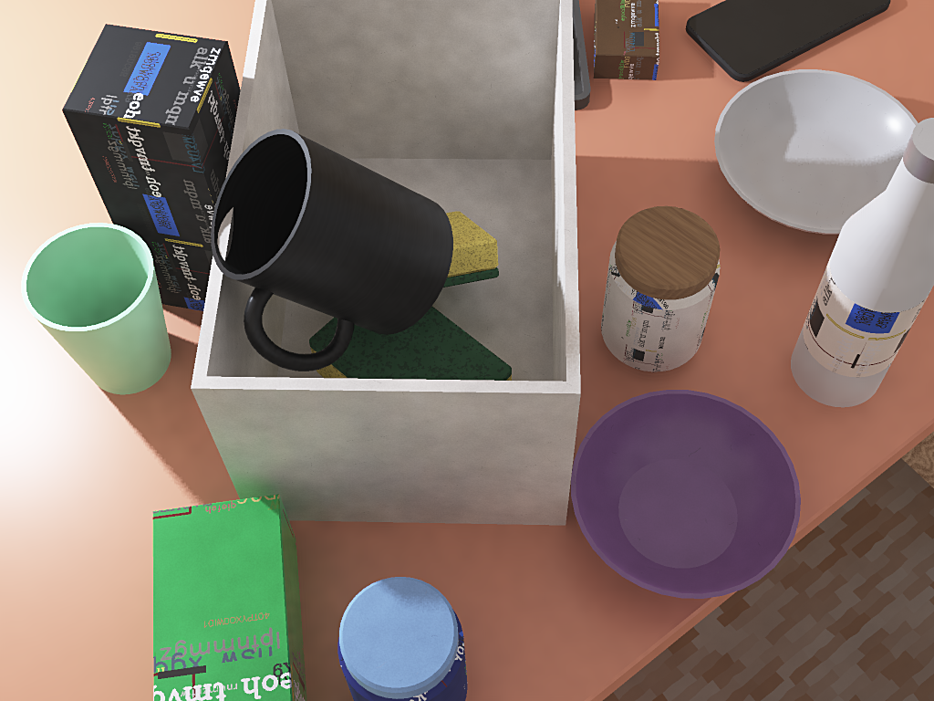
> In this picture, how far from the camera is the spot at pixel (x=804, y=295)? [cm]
85 centimeters
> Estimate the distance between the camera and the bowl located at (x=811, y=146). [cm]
91 centimeters
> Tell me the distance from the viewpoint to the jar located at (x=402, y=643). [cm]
62 centimeters
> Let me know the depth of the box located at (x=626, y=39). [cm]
94 centimeters
